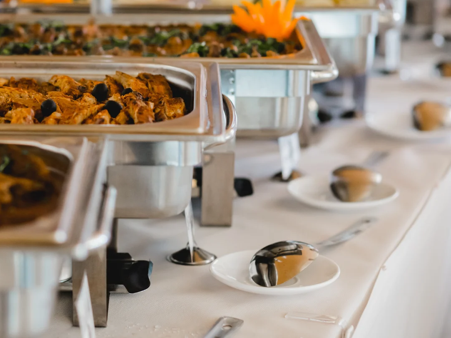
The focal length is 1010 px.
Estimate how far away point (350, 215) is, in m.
1.249
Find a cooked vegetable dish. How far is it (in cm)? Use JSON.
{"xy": [113, 40], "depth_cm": 139.8}
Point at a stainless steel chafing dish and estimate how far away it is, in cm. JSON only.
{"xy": [240, 78], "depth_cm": 121.1}
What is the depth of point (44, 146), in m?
0.936
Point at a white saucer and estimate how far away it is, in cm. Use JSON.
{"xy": [296, 285], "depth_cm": 103.2}
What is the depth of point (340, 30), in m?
1.619
